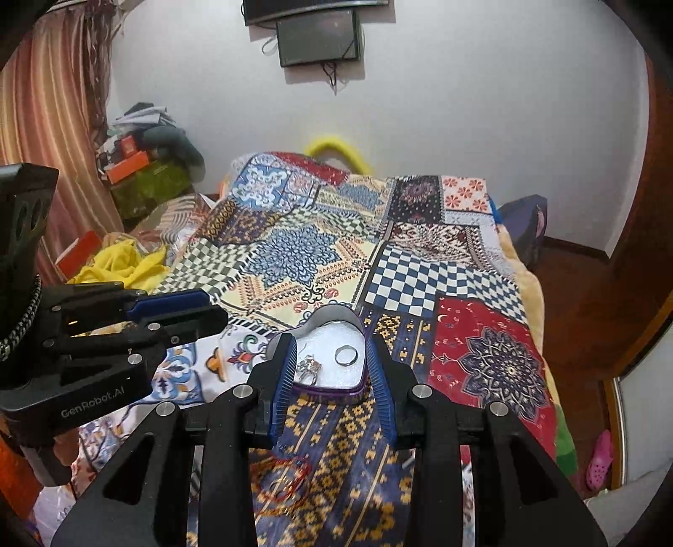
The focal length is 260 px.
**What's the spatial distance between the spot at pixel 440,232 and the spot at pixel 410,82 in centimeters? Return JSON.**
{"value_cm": 92.8}

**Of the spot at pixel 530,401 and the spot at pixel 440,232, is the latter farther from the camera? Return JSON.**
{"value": true}

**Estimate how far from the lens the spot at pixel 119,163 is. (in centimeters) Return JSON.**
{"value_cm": 103.0}

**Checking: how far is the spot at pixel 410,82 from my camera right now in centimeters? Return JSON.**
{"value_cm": 93.3}

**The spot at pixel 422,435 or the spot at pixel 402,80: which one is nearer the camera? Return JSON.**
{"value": "spot at pixel 422,435"}

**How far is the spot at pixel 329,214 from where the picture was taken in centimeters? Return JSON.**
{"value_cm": 55.1}

